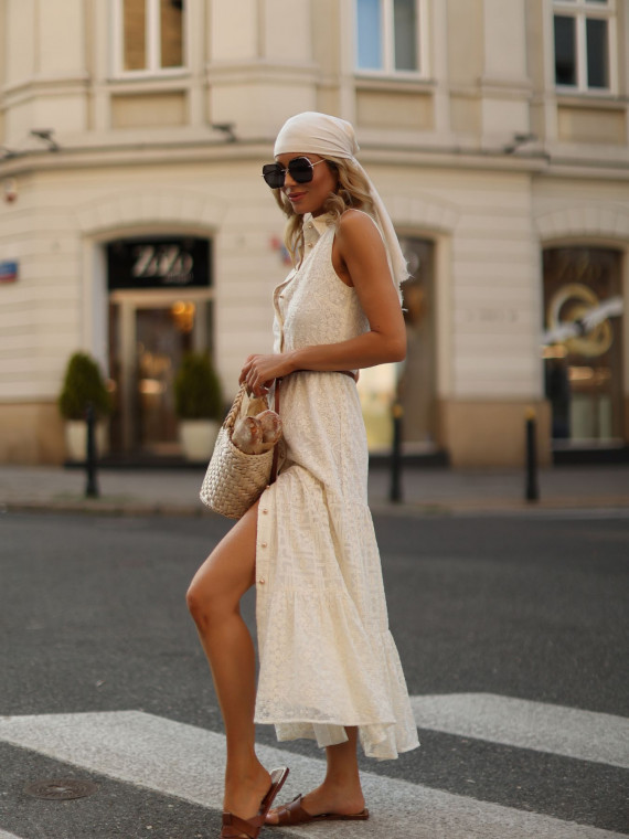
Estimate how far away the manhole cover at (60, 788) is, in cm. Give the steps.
Edge pixels: (25, 791), (95, 787)
Real span ≈ 20.5 cm
Apparent span = sqrt((95 - 25)^2 + (791 - 787)^2) = 70 px
Focal length ≈ 1290 px
Distance = focal length * real span / apparent span = 1290 * 20.5 / 70 = 377.8 cm
